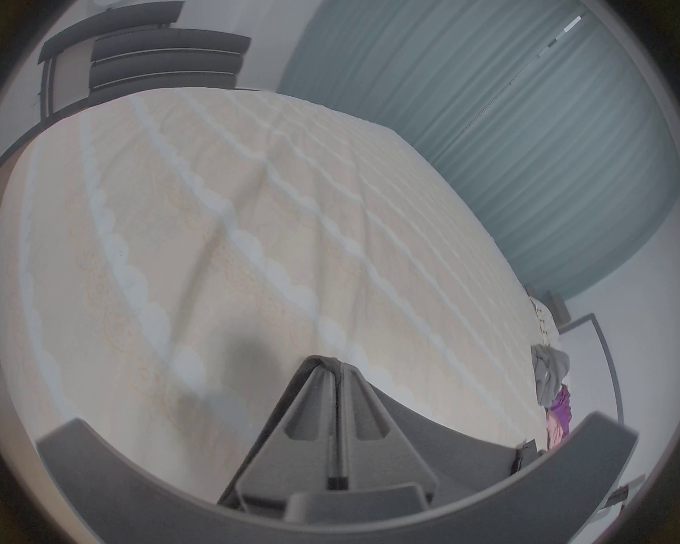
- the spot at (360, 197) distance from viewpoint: 23.9 centimeters
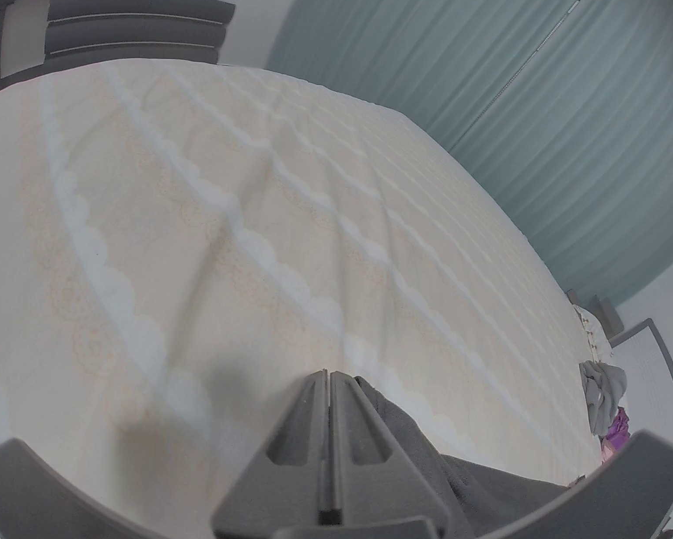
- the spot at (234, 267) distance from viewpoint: 11.3 centimeters
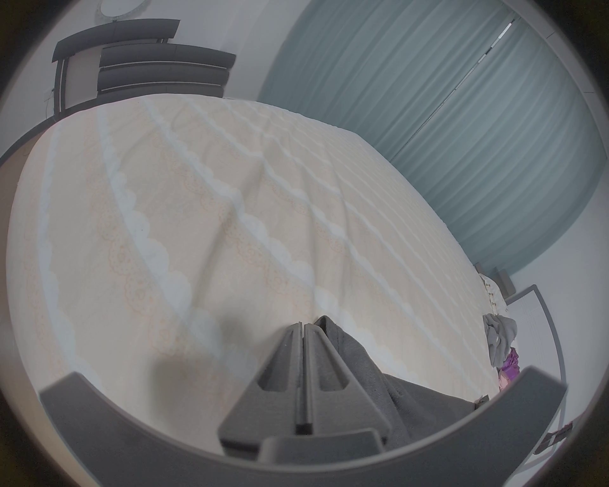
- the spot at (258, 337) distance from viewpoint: 9.0 centimeters
